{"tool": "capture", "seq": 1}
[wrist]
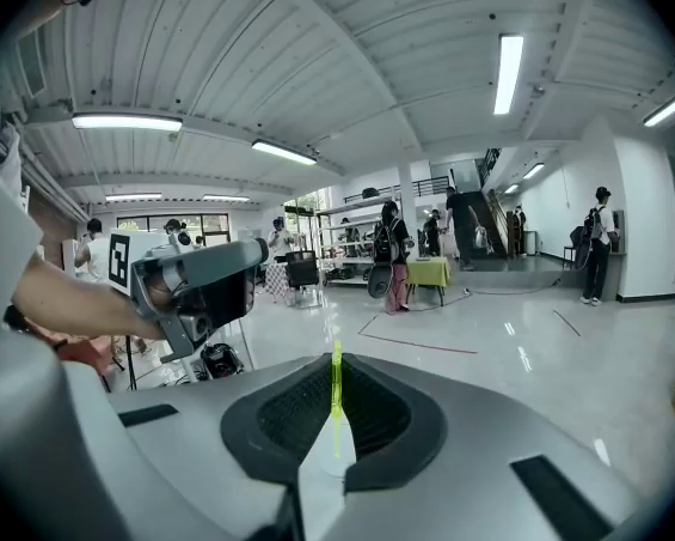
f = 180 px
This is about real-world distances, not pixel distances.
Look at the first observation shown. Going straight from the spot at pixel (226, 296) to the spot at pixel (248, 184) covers 5.1 meters.
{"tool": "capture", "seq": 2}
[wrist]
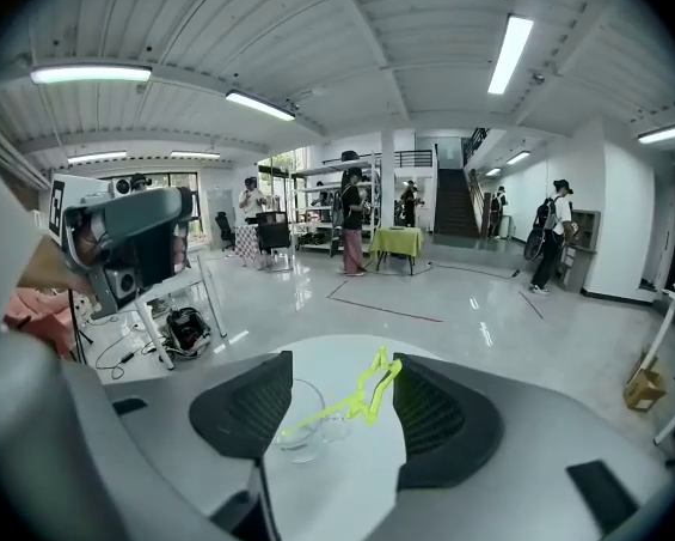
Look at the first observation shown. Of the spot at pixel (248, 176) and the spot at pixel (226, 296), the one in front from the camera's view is the spot at pixel (226, 296).
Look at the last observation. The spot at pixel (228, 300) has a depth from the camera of 2.2 meters.
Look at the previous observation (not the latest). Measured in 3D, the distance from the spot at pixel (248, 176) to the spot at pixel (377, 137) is 3.1 meters.
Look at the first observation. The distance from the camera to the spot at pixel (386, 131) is 2.6 meters.
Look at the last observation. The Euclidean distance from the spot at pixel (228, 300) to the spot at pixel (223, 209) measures 4.5 meters.
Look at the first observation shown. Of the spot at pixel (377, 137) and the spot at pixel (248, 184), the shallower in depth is the spot at pixel (377, 137).
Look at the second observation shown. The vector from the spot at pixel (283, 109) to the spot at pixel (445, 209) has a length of 5.8 meters.
